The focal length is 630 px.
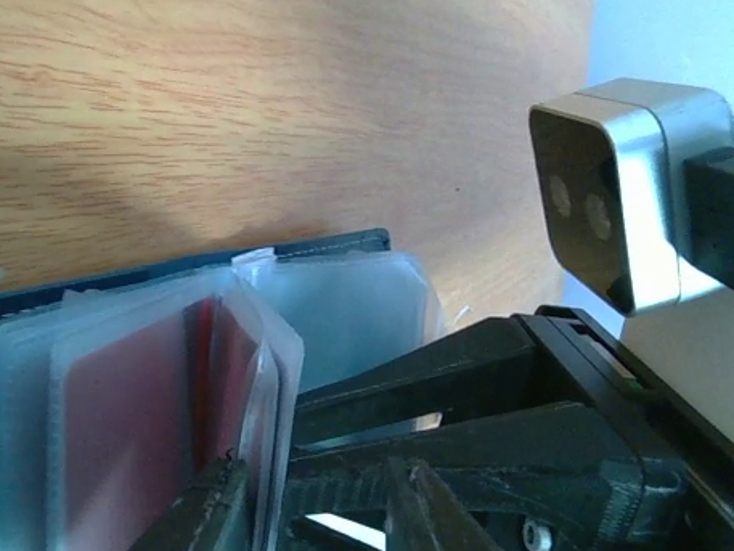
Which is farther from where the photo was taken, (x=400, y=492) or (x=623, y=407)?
(x=623, y=407)

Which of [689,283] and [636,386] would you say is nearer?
[689,283]

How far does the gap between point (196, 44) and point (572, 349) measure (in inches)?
4.45

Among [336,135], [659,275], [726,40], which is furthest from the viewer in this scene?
[726,40]

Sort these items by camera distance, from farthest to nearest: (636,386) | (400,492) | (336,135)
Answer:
1. (336,135)
2. (636,386)
3. (400,492)

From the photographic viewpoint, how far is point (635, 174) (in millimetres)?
116

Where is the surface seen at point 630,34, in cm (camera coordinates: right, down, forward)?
(26.1, -24.0, 64.5)

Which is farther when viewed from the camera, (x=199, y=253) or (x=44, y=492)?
(x=199, y=253)

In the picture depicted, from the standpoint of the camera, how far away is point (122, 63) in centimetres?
11.3

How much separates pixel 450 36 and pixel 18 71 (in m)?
0.210

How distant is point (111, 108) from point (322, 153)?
80 millimetres

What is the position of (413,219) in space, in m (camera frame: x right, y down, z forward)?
(0.018, -0.023, 0.257)

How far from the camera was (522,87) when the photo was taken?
0.398m

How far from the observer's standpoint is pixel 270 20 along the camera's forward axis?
0.502ft

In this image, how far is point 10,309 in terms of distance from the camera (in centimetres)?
9.7

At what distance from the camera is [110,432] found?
102mm

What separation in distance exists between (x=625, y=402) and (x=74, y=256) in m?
0.114

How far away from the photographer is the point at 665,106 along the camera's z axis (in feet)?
0.379

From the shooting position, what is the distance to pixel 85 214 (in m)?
0.110

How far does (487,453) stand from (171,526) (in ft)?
0.230

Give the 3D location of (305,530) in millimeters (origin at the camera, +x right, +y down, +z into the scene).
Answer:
(-13, 55, 135)

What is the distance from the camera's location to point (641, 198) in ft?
0.386

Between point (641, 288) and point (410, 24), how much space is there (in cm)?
14.6
